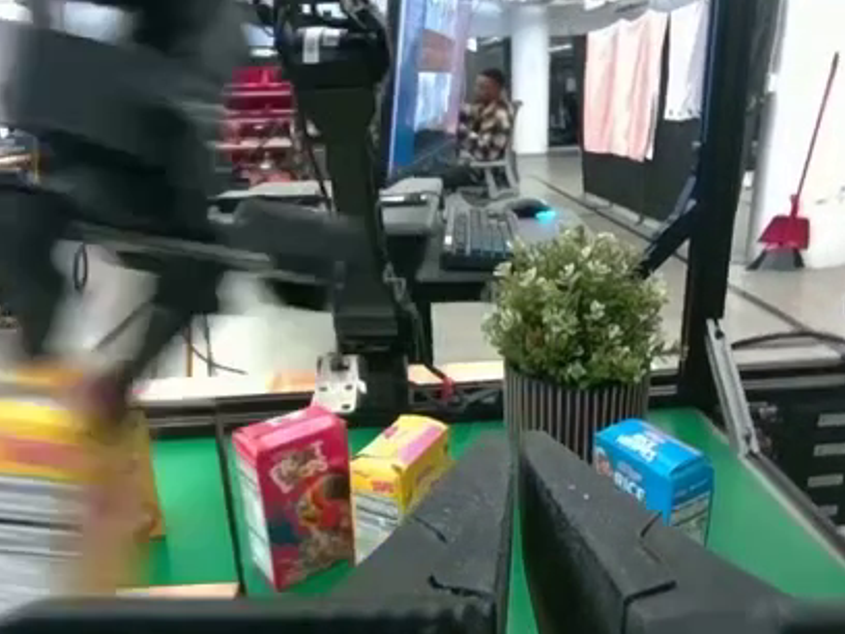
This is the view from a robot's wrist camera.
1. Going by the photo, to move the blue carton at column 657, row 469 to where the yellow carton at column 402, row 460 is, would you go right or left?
left
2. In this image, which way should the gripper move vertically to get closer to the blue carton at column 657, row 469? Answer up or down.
down
